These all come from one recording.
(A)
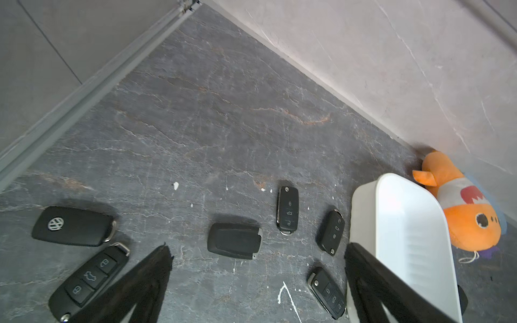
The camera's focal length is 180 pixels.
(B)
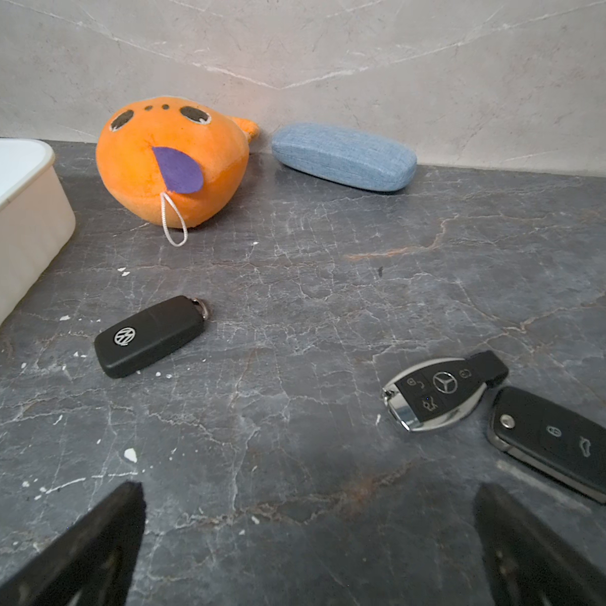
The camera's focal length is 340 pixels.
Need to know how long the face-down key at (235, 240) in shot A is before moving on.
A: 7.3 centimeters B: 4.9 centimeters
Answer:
A
